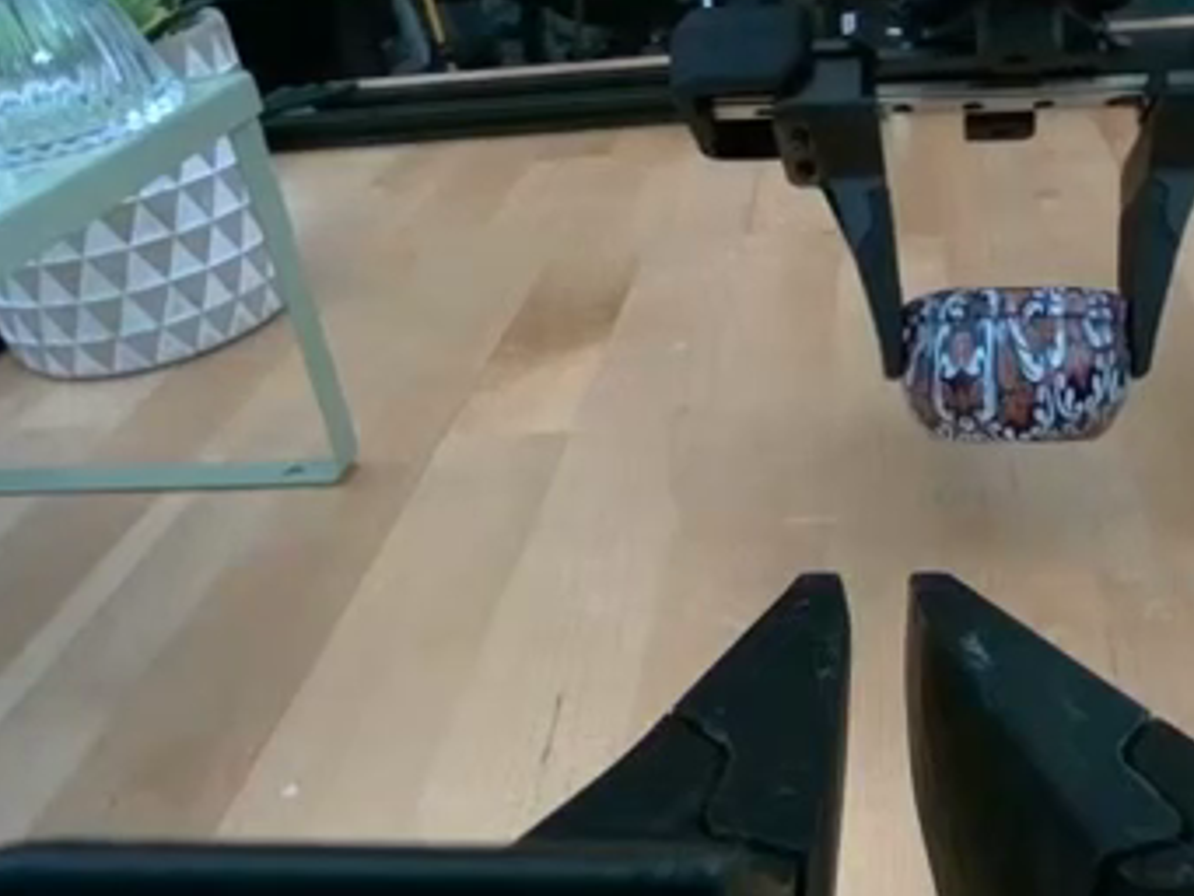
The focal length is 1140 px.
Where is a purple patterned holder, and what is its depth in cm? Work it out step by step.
Pixel: (1013, 379)
Opposite edges: (908, 364), (1125, 364)
Apparent size = 1125 − 908 = 217 px
Actual size ≈ 5.8 cm
Depth = focal length × actual size ÷ apparent size = 1140 × 5.8 ÷ 217 = 30.5 cm
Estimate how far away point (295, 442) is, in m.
0.43
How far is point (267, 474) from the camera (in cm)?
40.7
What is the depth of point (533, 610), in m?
0.33
